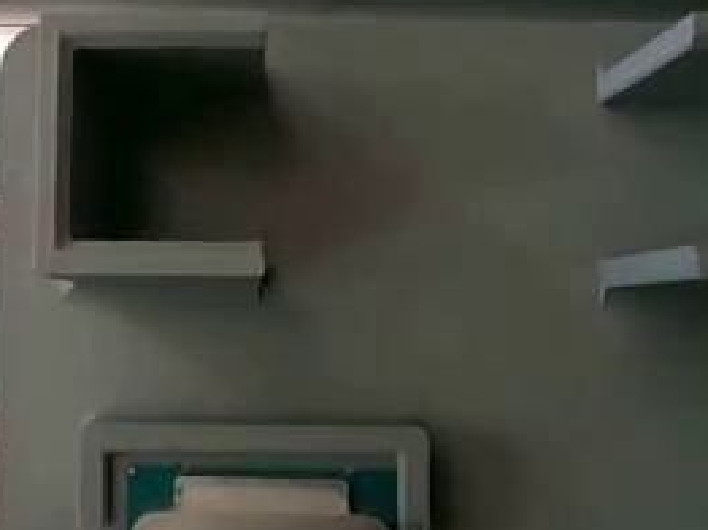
Input: Along the viewing direction, how far away is the spot at pixel x=220, y=231?
Output: 19.1 cm
Input: Tell me the distance from the camera to the spot at pixel x=331, y=279.
Output: 19.3 cm
Input: Report the depth value at the spot at pixel x=622, y=190.
Output: 19.9 cm
Input: Need depth of the spot at pixel x=563, y=501 from the camera.
Output: 19.6 cm
Input: Estimate the camera's range to the spot at pixel x=585, y=471.
Output: 19.6 cm
Input: Tell me the distance from the camera to the spot at pixel x=22, y=250.
Output: 18.8 cm
